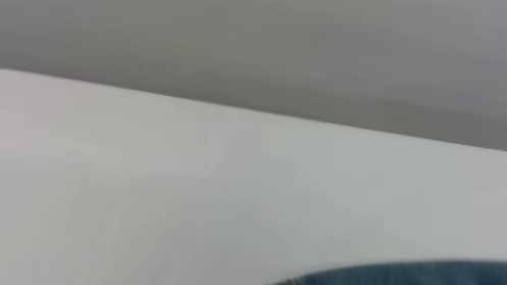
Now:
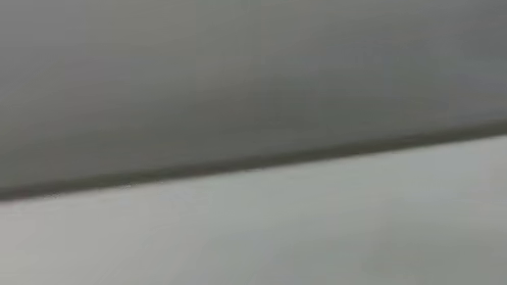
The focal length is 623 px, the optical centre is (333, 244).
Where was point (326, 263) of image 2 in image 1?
[183, 185]
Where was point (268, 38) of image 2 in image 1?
[180, 8]
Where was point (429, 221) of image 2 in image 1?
[271, 178]
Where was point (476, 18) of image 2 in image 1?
[345, 48]
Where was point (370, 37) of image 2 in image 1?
[262, 35]
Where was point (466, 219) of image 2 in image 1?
[298, 185]
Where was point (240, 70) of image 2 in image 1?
[150, 27]
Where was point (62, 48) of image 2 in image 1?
out of view
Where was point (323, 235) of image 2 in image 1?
[186, 165]
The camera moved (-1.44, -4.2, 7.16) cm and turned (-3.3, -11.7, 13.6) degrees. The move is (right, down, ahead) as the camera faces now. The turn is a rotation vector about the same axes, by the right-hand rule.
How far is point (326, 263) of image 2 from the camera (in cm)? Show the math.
In image 1: (183, 185)
Lens distortion: small
Without the rotation = (183, 185) rotated by (3.3, 11.7, -13.6) degrees = (298, 172)
Parallax in y = 172 − 263 = -91 px
Pixels from centre = 172 − 244 = -72 px
Depth = (focal length × move down − pixels from centre × move ahead) ÷ parallax = (623 × (-4.2) − (-72) × 7.16) ÷ (-91) = (-2616.6 − (-515.52)) ÷ (-91) = -2101.08 ÷ (-91) = 23.1 cm
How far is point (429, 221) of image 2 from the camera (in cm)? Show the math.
In image 1: (271, 178)
Lens distortion: small
Without the rotation = (271, 178) rotated by (3.3, 11.7, -13.6) degrees = (379, 143)
Parallax in y = 143 − 221 = -78 px
Pixels from centre = 143 − 244 = -101 px
Depth = (focal length × move down − pixels from centre × move ahead) ÷ parallax = (623 × (-4.2) − (-101) × 7.16) ÷ (-78) = (-2616.6 − (-723.16)) ÷ (-78) = -1893.44 ÷ (-78) = 24.3 cm
